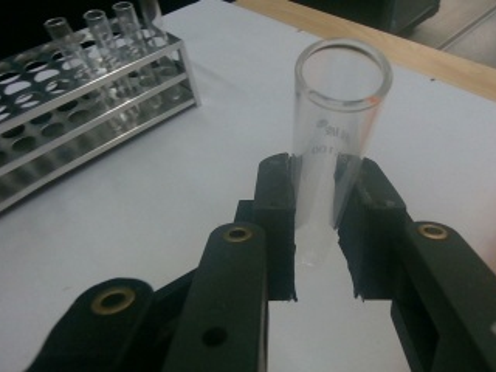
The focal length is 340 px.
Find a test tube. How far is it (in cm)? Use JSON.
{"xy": [343, 72], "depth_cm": 7.3}
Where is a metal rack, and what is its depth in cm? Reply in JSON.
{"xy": [65, 115], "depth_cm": 29.2}
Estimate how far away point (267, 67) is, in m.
0.41
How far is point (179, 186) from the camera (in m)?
0.29
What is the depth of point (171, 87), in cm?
33.9
